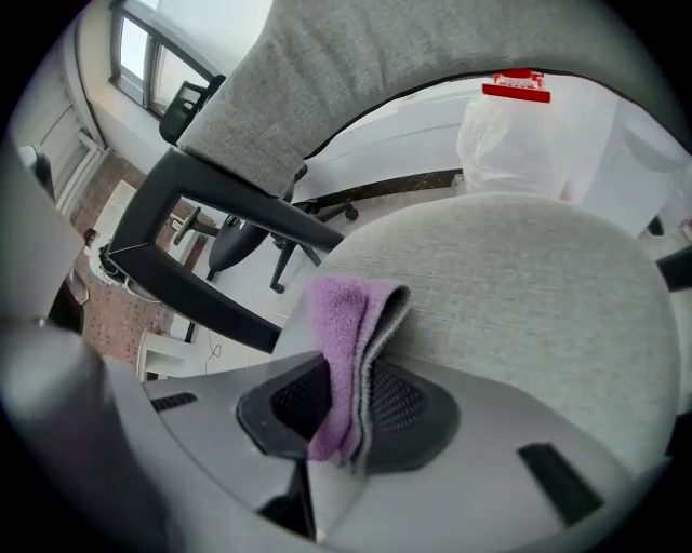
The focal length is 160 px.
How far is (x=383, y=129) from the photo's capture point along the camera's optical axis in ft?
1.824

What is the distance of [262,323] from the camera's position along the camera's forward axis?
0.592 ft

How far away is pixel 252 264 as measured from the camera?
62.95 inches

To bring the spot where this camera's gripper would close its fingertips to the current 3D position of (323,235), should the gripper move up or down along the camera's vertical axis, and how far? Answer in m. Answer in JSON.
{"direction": "up", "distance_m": 0.105}

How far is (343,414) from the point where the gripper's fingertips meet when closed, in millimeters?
46

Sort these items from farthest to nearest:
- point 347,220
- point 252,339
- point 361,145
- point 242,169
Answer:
1. point 347,220
2. point 361,145
3. point 252,339
4. point 242,169

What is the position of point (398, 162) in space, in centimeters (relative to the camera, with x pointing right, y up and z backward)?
(23.8, 52.1, -67.2)

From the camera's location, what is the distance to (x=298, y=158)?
0.514ft

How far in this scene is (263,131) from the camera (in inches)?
4.65

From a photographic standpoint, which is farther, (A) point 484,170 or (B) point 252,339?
(A) point 484,170

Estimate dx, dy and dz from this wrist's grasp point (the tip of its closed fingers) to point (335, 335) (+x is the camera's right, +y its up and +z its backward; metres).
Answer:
(-0.001, 0.015, 0.013)

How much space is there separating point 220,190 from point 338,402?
20.3 cm

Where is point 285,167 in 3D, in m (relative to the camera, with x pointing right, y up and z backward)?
(-0.068, 0.113, -0.153)

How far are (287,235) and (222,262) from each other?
1.985 feet

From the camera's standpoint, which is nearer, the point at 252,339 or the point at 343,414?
the point at 343,414

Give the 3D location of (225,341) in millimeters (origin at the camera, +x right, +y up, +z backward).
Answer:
(-1169, -667, -1266)

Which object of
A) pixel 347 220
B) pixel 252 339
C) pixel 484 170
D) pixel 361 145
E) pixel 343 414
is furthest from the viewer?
pixel 347 220

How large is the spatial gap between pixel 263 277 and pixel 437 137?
5.110ft

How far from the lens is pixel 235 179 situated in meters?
0.131

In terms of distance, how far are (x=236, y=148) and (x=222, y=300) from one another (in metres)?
0.152

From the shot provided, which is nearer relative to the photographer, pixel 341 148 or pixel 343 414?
pixel 343 414

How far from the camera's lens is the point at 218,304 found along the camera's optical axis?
139 mm

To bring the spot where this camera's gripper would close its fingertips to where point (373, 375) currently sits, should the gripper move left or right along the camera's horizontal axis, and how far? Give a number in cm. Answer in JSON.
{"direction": "right", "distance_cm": 2.3}

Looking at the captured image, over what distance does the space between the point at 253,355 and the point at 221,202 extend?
4.009ft

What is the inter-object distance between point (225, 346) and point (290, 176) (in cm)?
172.2

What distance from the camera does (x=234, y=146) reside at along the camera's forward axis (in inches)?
4.39

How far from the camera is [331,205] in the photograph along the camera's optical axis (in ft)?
3.664
